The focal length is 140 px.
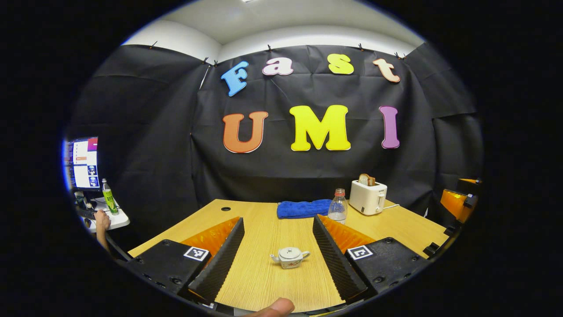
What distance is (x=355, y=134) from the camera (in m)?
0.714

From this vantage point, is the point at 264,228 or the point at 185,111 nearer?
the point at 264,228

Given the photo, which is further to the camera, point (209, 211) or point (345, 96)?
point (345, 96)

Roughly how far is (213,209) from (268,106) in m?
0.773

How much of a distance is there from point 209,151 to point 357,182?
3.063 feet

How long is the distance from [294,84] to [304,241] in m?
0.963

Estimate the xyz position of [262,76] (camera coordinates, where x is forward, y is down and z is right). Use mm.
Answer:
(868, -700, -131)

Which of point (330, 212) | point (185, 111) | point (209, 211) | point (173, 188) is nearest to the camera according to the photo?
point (330, 212)

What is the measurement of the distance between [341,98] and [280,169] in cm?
61.5

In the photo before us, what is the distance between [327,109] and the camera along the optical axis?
74.7cm

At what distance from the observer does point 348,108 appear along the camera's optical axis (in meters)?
0.719

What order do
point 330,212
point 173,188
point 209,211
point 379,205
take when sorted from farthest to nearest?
point 173,188 > point 209,211 > point 379,205 > point 330,212

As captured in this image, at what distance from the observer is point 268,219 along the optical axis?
0.603m

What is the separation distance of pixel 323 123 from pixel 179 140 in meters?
0.938

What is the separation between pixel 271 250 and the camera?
36.1cm

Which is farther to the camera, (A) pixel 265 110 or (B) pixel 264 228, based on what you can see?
(A) pixel 265 110

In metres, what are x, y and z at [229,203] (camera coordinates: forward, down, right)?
(0.783, 0.298, -0.309)

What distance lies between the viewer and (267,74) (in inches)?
33.29

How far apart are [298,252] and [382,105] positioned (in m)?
0.969

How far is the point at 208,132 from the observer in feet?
2.835

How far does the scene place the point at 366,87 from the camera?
684 millimetres

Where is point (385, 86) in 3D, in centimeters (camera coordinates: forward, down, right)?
(64.6, -58.2, 73.6)

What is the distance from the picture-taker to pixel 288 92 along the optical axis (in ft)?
2.650
